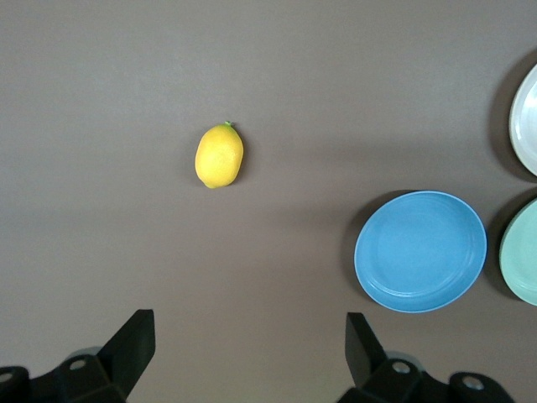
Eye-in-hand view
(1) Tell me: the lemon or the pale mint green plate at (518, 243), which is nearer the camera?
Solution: The lemon.
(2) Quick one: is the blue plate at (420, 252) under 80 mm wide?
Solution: Nope.
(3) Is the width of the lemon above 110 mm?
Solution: Nope.
